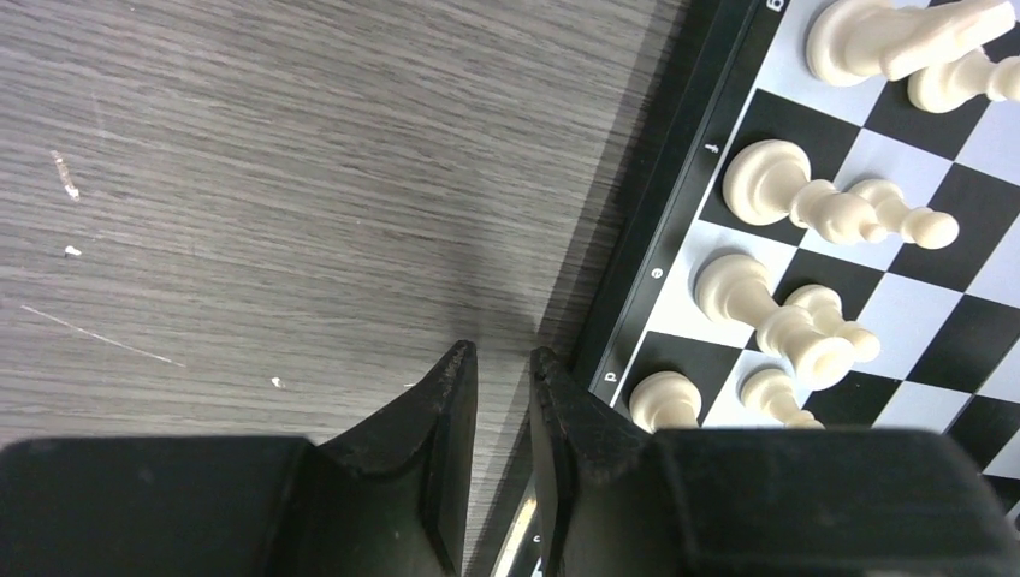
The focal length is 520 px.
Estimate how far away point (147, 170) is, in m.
0.115
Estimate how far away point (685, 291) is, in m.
0.136
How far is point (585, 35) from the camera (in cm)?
12.0
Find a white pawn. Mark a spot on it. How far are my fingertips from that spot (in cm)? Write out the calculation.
Where the fingertips would meet: pixel (501, 354), depth ≈ 14.9 cm
White pawn: pixel (664, 397), depth ≈ 14.3 cm
Ahead = object depth - fingertip depth = 14.3 - 14.9 = -0.6 cm
Right of the fingertips ≈ 4.5 cm
Down from the fingertips ≈ 1.1 cm
Straight-line distance = √(ahead² + right² + down²) = √((-0.6)² + 4.5² + 1.1²) = 4.7 cm
